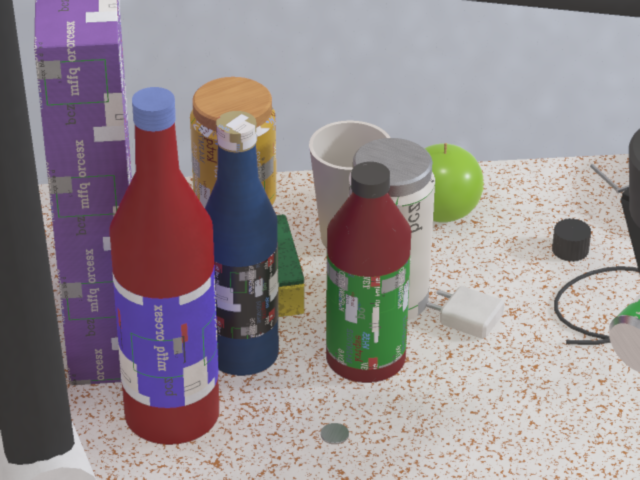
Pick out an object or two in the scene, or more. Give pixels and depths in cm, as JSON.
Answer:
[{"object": "bottle", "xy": [243, 252], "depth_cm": 148.3}]

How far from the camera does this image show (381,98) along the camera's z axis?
2.11 metres

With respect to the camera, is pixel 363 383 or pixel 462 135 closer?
pixel 363 383

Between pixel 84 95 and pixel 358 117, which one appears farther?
pixel 358 117

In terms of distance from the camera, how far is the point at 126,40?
2.03m

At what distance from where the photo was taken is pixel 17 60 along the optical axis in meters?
1.08

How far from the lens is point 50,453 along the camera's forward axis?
1256mm

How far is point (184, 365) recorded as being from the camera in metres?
1.45

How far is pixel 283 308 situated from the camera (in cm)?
161.2

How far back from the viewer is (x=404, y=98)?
2.11 m

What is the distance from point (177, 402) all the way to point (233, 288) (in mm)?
101

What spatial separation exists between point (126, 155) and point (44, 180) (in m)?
0.73

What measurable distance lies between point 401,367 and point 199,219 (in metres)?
0.26

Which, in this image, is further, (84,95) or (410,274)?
(410,274)

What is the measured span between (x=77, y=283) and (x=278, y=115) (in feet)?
2.17

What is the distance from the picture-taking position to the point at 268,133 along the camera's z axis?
1676 mm

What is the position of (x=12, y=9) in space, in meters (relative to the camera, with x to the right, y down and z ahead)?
(-0.171, -0.128, 1.065)

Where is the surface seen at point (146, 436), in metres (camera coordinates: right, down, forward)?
(-0.136, 0.154, 1.501)
